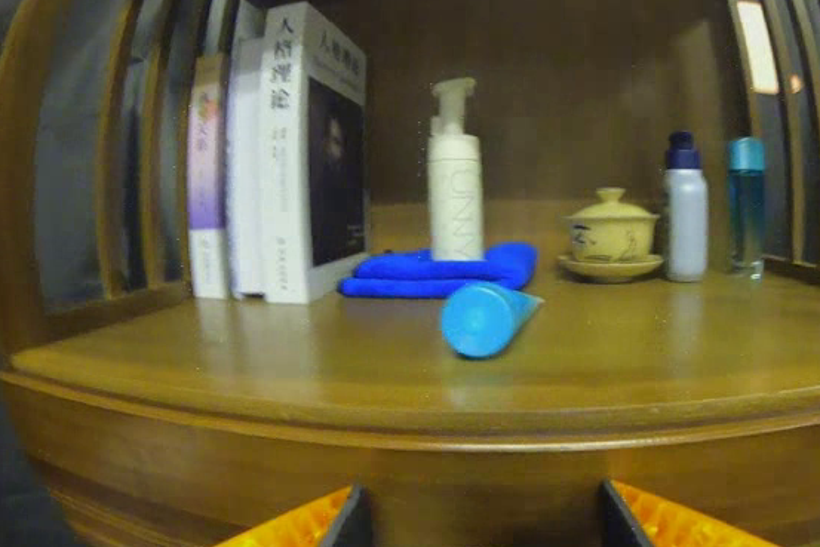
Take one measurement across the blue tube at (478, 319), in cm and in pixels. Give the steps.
Physical span: about 3.4 cm
Edges: (442, 308), (518, 333)
Span in pixels = sqrt((518 - 442)^2 + (333 - 308)^2) = 80 px
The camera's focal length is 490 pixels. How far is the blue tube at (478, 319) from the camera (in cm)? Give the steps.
Distance = focal length * physical span / span in pixels = 490 * 3.4 / 80 = 20.8 cm
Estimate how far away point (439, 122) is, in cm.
38.6
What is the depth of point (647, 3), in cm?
42.6
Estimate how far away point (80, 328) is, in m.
0.235
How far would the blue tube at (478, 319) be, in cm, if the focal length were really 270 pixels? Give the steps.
Distance = focal length * physical span / span in pixels = 270 * 3.4 / 80 = 11.5 cm
